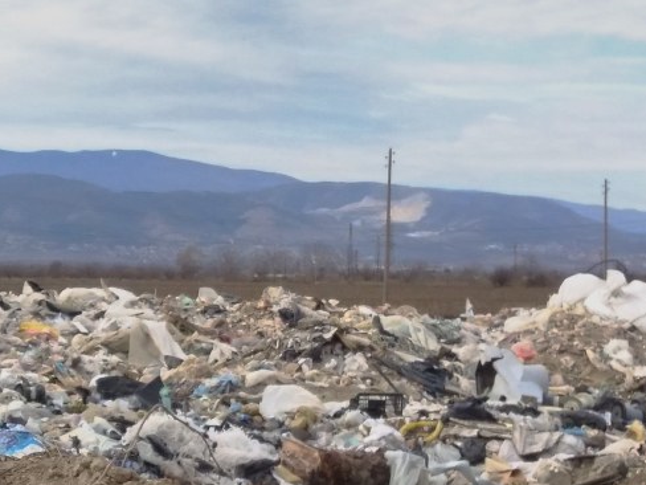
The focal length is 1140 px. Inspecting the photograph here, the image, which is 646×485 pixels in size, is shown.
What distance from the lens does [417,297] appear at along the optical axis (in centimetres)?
3462

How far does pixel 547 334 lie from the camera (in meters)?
14.6

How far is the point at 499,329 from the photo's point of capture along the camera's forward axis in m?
16.1

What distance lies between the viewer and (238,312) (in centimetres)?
1576

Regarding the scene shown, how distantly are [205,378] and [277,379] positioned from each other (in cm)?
75

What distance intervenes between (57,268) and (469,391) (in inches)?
1676

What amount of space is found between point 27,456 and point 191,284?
113 ft

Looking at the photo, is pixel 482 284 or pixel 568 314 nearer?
pixel 568 314

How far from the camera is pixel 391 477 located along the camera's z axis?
7.46 m

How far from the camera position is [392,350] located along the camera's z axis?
42.1 feet

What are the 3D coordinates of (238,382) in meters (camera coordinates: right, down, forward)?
(-0.80, 1.33, 10.94)

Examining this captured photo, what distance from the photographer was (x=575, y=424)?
9.83 metres

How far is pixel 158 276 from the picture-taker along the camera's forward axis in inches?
1942

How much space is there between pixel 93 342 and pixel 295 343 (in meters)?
2.24

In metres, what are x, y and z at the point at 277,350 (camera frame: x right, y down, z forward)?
(-0.51, 1.19, 12.69)

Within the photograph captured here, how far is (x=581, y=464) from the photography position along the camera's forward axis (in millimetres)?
7729

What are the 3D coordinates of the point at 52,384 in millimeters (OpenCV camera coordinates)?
(-2461, 1294, 10348)

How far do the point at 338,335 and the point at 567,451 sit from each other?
4536 mm

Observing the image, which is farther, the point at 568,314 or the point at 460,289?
the point at 460,289

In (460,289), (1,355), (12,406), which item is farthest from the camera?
(460,289)

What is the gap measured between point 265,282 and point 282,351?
95.6 feet

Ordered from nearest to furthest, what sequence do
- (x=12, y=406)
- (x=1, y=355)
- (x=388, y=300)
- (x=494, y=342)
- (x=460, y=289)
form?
(x=12, y=406) → (x=1, y=355) → (x=494, y=342) → (x=388, y=300) → (x=460, y=289)

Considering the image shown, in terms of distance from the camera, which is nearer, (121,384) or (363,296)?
(121,384)
